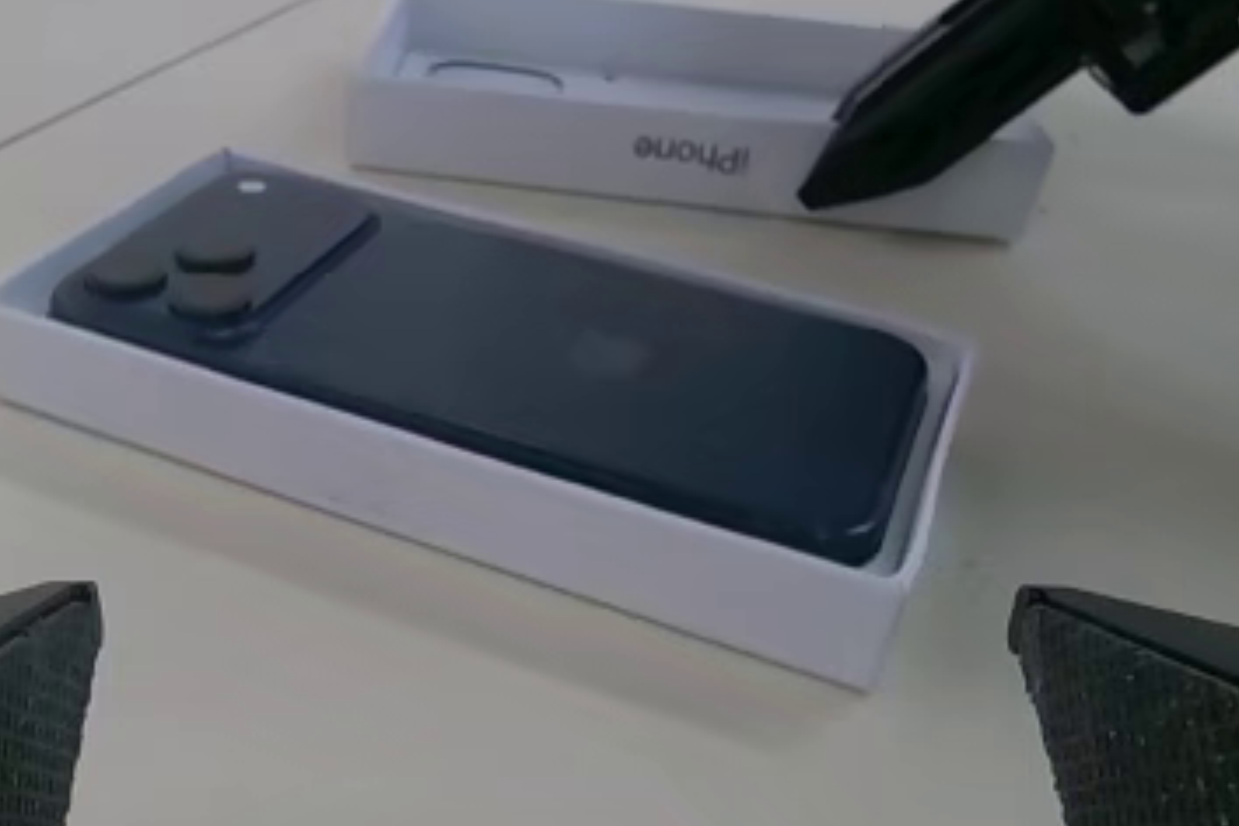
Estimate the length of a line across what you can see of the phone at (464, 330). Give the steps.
True span ≈ 15.5 cm
Edges: (132, 234), (908, 460)
Apparent span = √((908 - 132)² + (460 - 234)²) = 808 px
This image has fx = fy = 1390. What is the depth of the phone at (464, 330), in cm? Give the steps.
Depth = focal length × true span / apparent span = 1390 × 15.5 / 808 = 26.7 cm
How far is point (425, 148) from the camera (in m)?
0.374
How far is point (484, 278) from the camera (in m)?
0.279
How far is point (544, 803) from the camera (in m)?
0.192
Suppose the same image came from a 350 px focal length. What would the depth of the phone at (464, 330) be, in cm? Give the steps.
Depth = focal length × true span / apparent span = 350 × 15.5 / 808 = 6.7 cm
